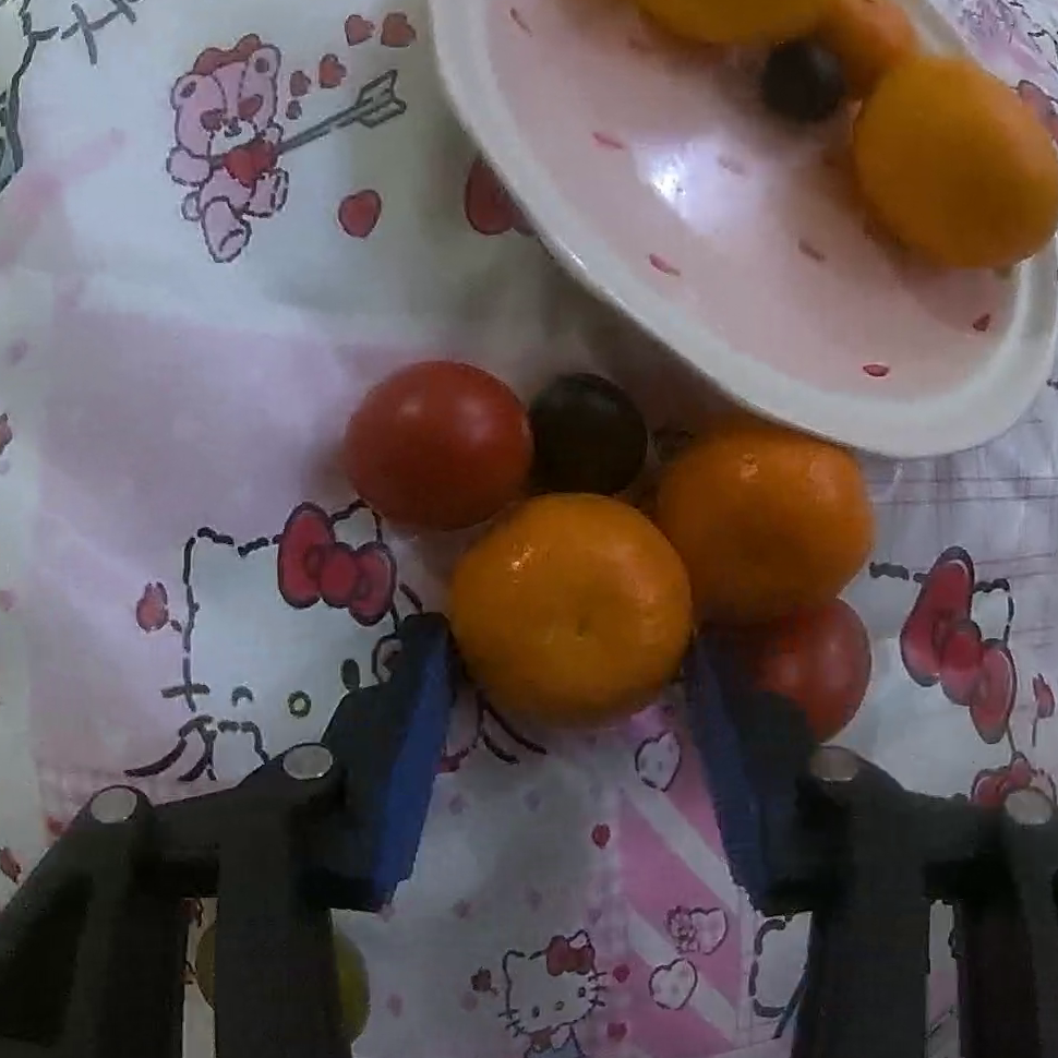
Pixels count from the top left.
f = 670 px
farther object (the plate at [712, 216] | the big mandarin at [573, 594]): plate
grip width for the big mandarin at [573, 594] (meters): 0.041
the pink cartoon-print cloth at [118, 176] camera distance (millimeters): 100
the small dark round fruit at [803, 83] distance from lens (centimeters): 15.3
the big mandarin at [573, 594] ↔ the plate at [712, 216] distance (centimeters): 9.9
